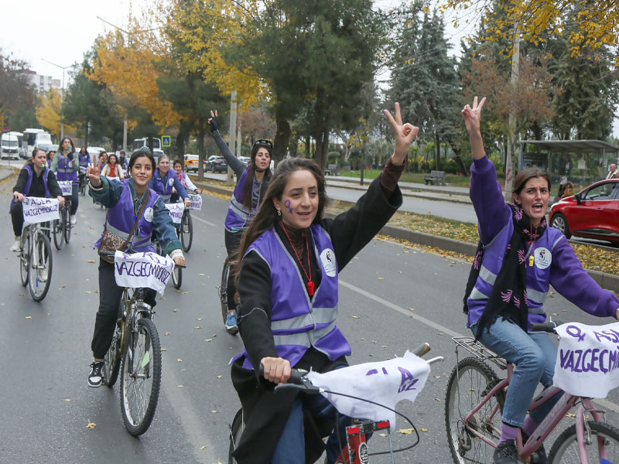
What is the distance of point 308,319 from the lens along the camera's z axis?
265cm

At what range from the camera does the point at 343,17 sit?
2386cm

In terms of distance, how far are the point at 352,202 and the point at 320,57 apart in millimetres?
5217

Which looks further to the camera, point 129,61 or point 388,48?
point 129,61

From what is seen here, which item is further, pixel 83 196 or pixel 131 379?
pixel 83 196

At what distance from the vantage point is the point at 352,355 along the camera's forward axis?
6207 millimetres

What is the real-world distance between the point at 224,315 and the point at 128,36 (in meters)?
39.4

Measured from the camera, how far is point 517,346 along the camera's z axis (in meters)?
3.41

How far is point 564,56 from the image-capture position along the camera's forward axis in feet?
139

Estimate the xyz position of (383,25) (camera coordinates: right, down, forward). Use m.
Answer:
(2.59, -7.24, 24.23)

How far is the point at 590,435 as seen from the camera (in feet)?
9.44

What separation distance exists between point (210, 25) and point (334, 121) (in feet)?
33.2

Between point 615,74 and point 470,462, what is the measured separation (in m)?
22.3

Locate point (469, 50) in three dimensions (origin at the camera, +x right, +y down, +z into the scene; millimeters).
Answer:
(11738, -13330, 50719)

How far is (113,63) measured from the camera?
4625cm

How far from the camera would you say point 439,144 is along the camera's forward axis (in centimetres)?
5484

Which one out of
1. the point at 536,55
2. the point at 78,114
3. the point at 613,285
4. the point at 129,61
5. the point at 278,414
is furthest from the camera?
the point at 78,114

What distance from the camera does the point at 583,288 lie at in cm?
357

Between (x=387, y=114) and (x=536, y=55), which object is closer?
(x=387, y=114)

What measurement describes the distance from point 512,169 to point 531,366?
23.2 meters

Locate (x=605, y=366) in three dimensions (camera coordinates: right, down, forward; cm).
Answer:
(121, 55, 283)

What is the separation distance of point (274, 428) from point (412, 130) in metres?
1.32

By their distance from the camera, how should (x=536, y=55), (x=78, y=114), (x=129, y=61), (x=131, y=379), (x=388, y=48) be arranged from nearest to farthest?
(x=131, y=379) < (x=388, y=48) < (x=536, y=55) < (x=129, y=61) < (x=78, y=114)
